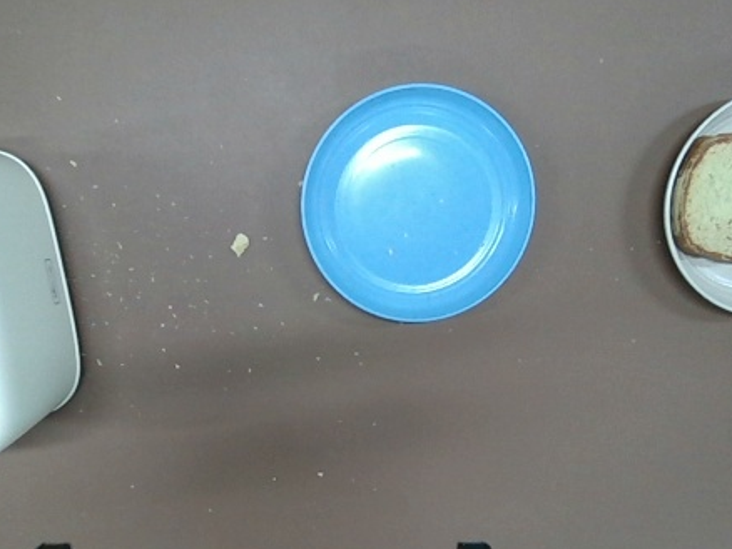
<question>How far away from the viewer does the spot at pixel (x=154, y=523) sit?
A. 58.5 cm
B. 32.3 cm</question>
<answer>A</answer>
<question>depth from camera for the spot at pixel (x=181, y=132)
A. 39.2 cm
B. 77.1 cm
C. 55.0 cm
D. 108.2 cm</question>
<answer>C</answer>
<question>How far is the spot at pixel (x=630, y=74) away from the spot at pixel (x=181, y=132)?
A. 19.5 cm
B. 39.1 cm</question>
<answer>B</answer>
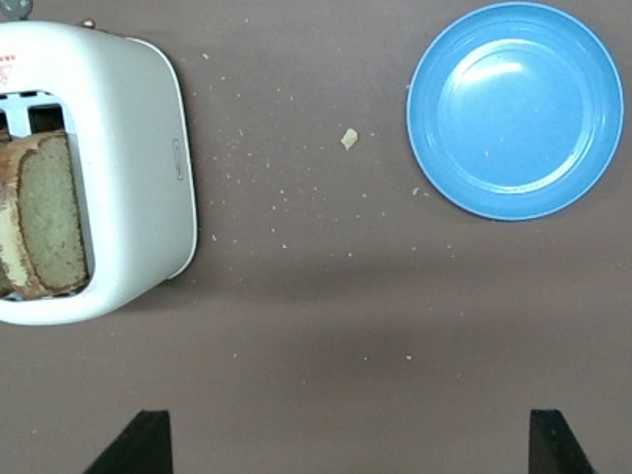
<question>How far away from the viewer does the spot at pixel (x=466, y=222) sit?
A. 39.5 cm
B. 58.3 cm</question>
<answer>B</answer>
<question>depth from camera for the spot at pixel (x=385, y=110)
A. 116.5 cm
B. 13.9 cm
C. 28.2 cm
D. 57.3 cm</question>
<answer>D</answer>
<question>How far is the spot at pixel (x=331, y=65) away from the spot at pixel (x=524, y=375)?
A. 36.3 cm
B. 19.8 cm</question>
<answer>A</answer>
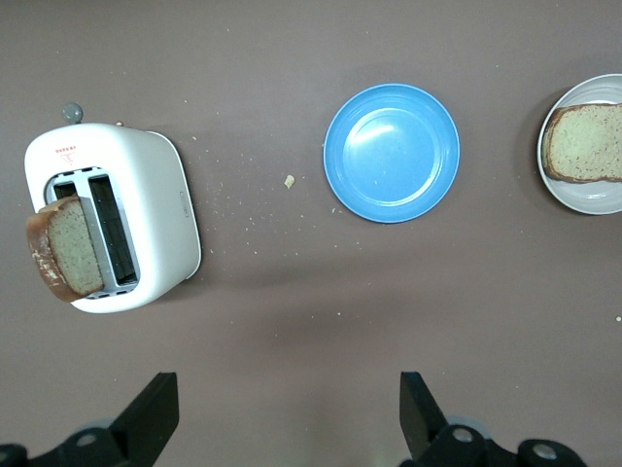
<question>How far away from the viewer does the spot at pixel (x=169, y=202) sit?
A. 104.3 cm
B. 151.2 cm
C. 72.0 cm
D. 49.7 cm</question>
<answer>D</answer>
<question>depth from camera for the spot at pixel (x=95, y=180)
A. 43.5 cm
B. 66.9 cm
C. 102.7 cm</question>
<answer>A</answer>
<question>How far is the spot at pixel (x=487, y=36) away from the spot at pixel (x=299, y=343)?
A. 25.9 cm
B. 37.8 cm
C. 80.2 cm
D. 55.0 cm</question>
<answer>D</answer>
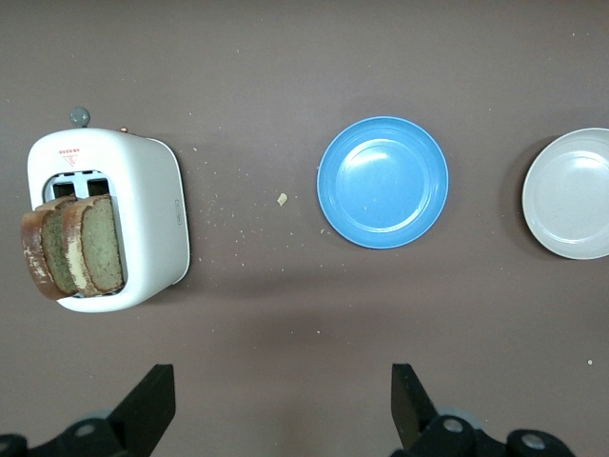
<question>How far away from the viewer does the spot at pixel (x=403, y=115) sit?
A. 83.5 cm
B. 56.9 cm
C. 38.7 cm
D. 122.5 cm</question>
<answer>B</answer>
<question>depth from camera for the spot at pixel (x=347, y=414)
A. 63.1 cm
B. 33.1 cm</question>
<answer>A</answer>
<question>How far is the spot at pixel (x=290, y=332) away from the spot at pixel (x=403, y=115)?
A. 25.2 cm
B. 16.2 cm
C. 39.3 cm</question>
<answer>C</answer>
